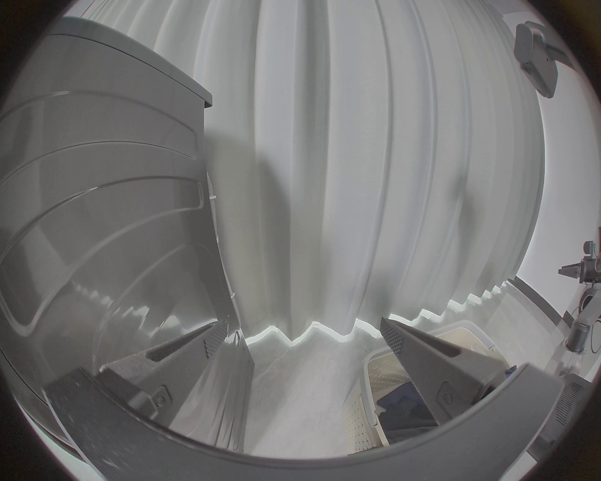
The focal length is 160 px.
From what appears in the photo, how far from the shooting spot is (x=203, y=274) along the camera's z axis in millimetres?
260

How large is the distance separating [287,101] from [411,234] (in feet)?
1.746

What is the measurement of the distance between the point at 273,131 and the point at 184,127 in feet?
0.804

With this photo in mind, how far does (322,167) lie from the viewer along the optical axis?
45.1 centimetres

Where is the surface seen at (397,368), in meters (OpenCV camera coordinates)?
(0.267, 0.353, 0.335)

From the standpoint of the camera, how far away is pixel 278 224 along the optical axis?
457 millimetres

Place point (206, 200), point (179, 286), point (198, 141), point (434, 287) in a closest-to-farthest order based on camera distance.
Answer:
1. point (179, 286)
2. point (198, 141)
3. point (206, 200)
4. point (434, 287)

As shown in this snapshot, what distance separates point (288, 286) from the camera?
518 millimetres

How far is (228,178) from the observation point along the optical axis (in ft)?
1.293

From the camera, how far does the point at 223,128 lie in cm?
33.6

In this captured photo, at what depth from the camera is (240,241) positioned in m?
0.479

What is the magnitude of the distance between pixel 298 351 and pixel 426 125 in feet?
3.055

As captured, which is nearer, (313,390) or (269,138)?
(269,138)

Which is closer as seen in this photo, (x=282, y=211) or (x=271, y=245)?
(x=282, y=211)

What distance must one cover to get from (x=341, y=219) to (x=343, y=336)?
52.9 cm

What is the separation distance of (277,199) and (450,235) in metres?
0.652

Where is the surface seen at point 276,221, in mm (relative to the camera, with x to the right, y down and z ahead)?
(-67, -54, 458)

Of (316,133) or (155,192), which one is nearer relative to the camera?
(155,192)

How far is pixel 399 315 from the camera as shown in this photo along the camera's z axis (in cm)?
70.8

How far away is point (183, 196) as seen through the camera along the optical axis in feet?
0.664

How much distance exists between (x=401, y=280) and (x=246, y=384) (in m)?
0.647

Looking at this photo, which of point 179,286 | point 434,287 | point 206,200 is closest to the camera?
point 179,286

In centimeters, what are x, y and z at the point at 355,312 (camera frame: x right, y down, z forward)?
(21.8, 28.3, 59.7)
